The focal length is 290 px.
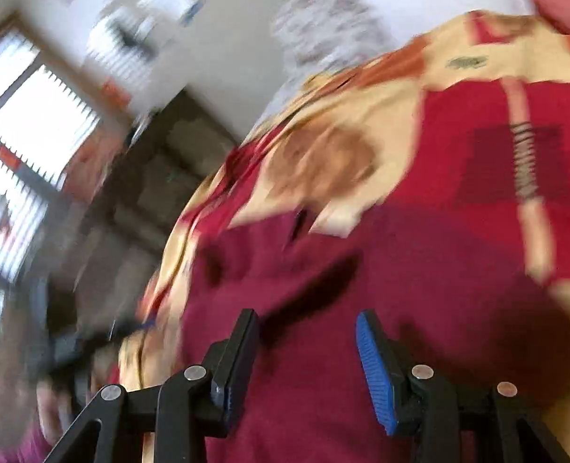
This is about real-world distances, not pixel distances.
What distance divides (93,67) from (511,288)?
8.945 ft

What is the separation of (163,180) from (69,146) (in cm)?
95.5

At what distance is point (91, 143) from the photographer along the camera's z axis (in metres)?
1.749

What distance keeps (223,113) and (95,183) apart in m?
1.040

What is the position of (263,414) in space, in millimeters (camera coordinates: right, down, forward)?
(-21, 159, 218)

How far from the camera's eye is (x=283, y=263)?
0.955ft

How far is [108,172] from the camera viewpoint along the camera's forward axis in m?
1.462

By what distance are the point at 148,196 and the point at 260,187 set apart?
226.2 cm

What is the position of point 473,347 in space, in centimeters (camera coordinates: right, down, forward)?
(10.8, 6.7, 13.3)

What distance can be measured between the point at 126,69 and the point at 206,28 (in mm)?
895

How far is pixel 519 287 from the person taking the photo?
0.399 feet

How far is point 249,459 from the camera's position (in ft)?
0.676

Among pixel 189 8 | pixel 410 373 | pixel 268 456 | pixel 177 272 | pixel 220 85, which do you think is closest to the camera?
pixel 410 373

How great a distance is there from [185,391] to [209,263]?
308mm

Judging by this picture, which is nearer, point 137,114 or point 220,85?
point 220,85

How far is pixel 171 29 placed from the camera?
1262 millimetres

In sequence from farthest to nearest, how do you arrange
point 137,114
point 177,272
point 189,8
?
point 137,114 > point 189,8 > point 177,272

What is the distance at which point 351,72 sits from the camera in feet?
1.650

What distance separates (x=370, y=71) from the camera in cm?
41.5

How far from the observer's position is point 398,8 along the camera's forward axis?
1.688 ft

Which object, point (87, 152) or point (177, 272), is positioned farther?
point (87, 152)

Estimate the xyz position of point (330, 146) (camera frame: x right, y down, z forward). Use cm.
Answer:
(6.1, -11.7, 38.2)

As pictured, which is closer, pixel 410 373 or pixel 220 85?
pixel 410 373
